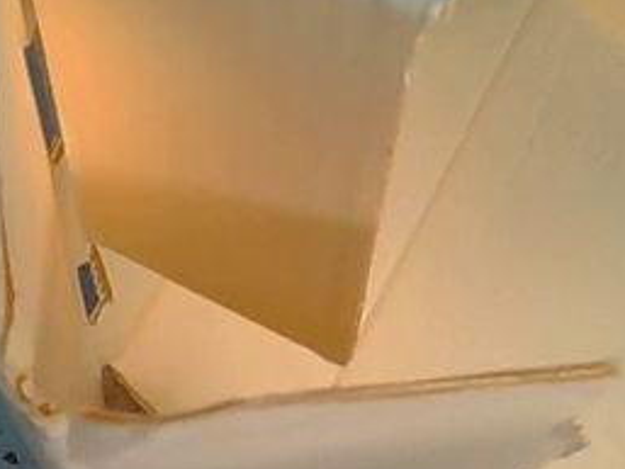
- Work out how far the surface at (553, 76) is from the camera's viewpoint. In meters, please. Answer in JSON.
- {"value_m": 0.238}
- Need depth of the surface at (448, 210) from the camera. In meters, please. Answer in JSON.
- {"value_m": 0.209}
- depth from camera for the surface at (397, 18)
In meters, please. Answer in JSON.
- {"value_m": 0.070}
